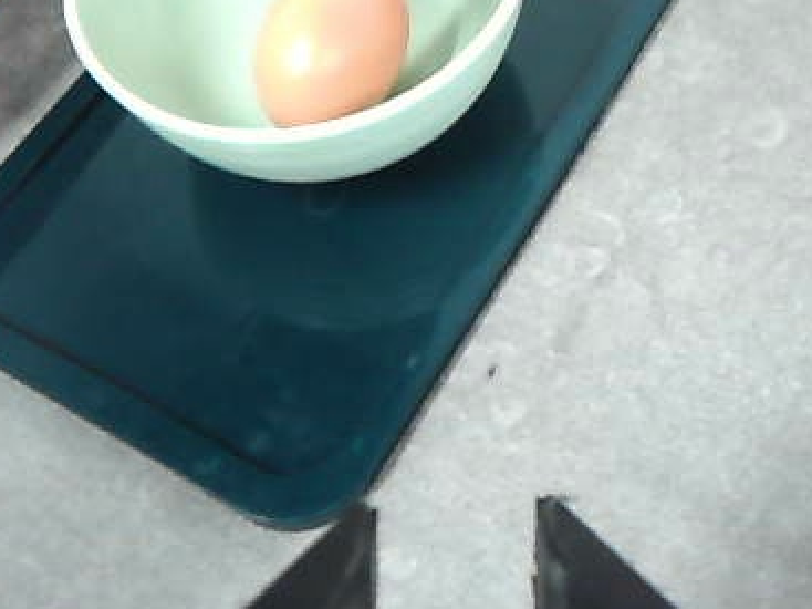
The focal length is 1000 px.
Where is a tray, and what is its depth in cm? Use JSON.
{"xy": [259, 339], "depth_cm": 29.3}
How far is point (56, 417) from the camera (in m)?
0.291
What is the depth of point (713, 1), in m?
0.337
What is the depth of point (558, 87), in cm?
32.4
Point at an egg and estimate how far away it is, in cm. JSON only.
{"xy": [332, 40], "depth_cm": 28.9}
